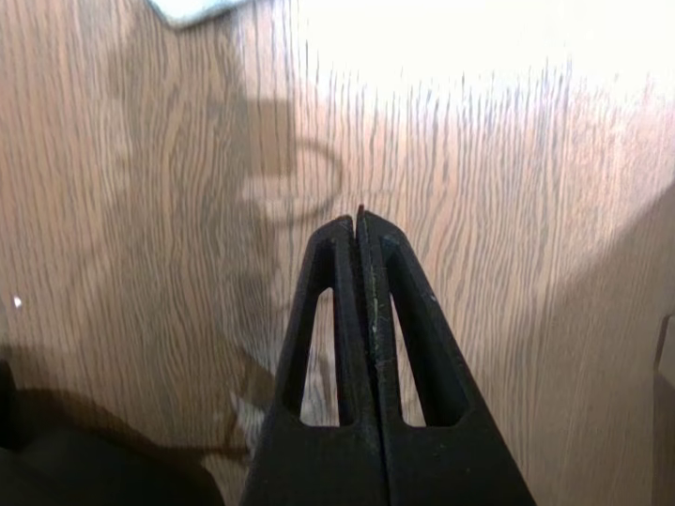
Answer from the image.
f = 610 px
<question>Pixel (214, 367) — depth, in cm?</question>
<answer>Pixel (214, 367) sits about 54.8cm away.</answer>
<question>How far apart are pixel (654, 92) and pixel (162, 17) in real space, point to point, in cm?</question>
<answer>Roughly 37.8cm.</answer>
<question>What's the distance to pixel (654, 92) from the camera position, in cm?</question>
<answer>Looks like 47.7cm.</answer>
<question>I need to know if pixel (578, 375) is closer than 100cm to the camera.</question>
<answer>Yes</answer>
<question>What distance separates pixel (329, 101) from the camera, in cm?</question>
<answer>About 47.3cm from the camera.</answer>
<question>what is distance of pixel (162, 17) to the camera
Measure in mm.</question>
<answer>The camera is 444mm from pixel (162, 17).</answer>
